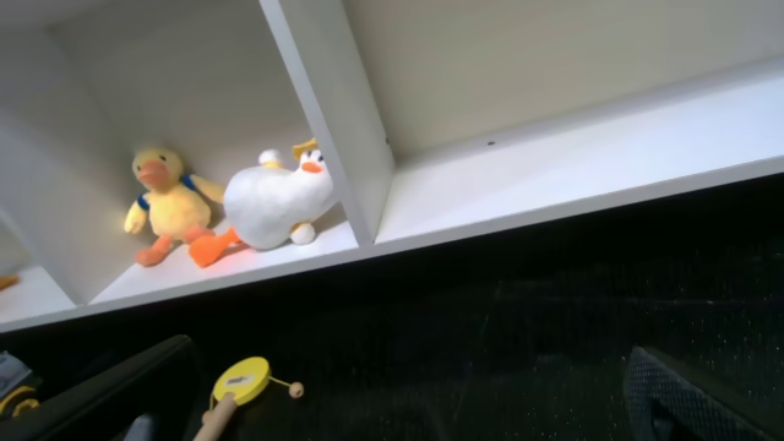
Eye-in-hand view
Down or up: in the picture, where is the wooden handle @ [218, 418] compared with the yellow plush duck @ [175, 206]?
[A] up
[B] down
B

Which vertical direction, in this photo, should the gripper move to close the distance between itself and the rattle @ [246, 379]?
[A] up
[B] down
B

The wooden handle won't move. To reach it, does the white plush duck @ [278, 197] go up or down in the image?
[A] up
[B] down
B

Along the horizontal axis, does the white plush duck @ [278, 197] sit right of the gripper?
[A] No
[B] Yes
A

